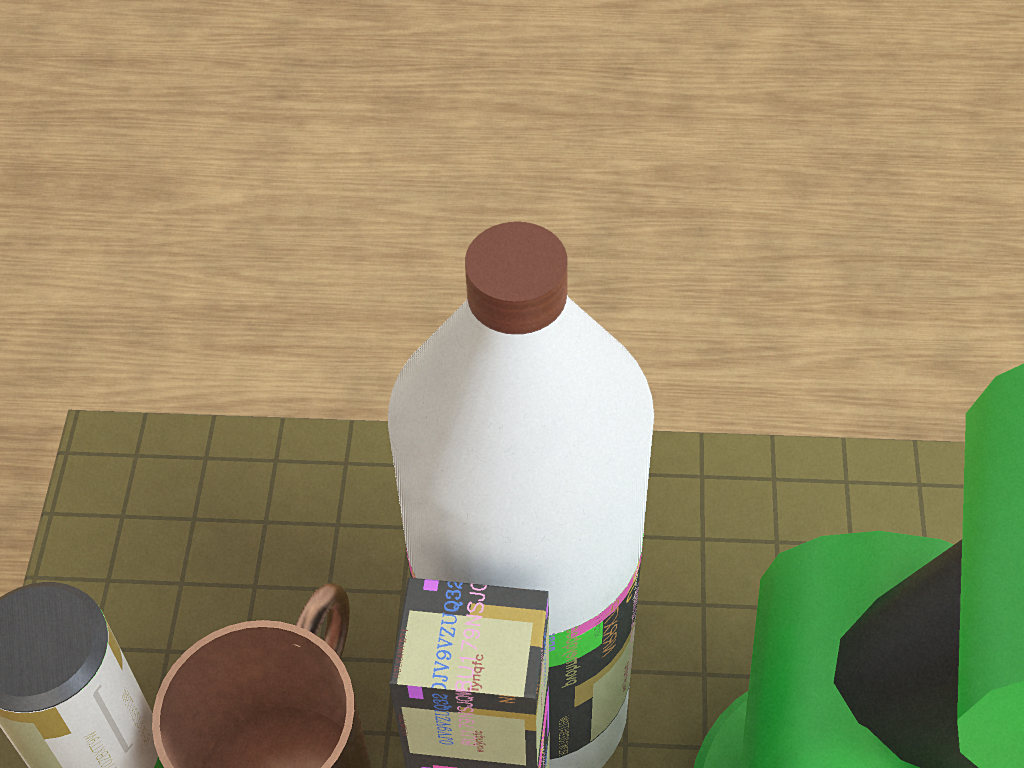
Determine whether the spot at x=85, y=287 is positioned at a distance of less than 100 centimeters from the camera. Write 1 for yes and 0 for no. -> 0
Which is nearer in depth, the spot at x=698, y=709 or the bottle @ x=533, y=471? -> The bottle @ x=533, y=471
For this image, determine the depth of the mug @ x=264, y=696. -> 71.0 centimeters
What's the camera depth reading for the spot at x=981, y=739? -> 46.4 centimeters
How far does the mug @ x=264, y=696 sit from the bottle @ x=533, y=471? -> 26.3 centimeters
